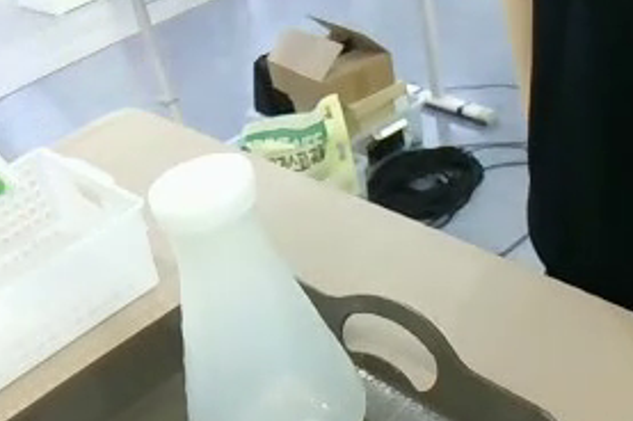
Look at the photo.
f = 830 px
If someone blew on the basket near <53, 257> from the side facing the middle of the photo, which way would it drift in the image, left or right?
=> left
In a horizontally flipped, selfie-style version of this photo, is the basket near <53, 257> on the left or right?
=> right
